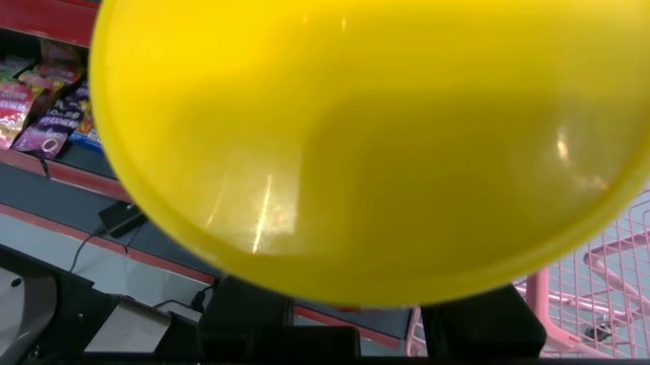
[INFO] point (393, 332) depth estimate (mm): 917
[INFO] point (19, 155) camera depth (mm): 733
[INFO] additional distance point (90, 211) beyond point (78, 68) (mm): 233
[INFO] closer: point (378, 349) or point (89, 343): point (89, 343)
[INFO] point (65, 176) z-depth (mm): 738
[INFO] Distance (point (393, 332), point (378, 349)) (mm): 105
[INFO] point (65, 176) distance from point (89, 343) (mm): 633
